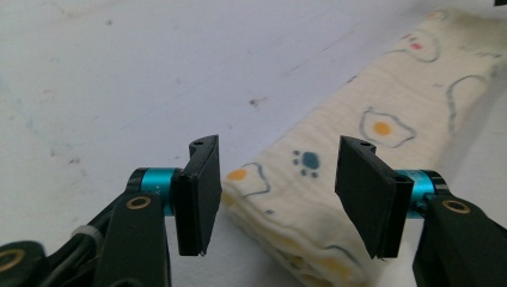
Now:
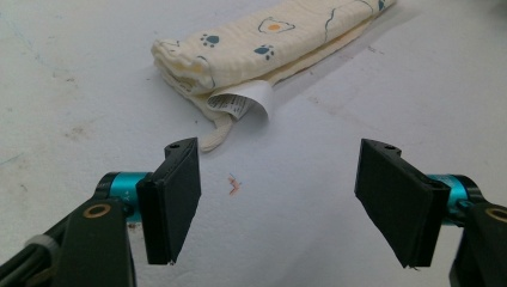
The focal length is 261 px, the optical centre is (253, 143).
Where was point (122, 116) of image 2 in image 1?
hidden
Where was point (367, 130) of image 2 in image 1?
hidden
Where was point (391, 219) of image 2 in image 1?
on the gripper
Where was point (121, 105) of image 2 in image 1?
hidden
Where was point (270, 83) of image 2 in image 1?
hidden
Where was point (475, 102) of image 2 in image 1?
out of view
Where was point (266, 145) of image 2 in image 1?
hidden
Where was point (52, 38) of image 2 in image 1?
[47, 93]
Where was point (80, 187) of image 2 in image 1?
out of view
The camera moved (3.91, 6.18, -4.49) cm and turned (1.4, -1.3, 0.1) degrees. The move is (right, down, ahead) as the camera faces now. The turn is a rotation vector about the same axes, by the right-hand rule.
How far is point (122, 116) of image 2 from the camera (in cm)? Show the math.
Match in image 1: hidden, so can't triangulate
Depth by eye ≈ 17.6 cm
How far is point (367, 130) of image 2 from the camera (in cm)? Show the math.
Match in image 1: hidden, so can't triangulate
Depth by eye ≈ 18.2 cm
